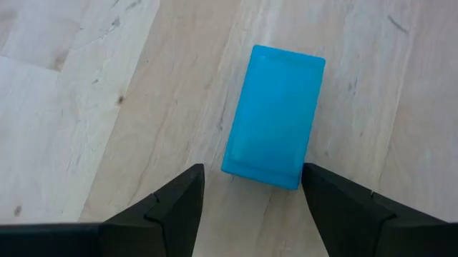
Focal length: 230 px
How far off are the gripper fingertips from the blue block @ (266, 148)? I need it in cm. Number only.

1.4

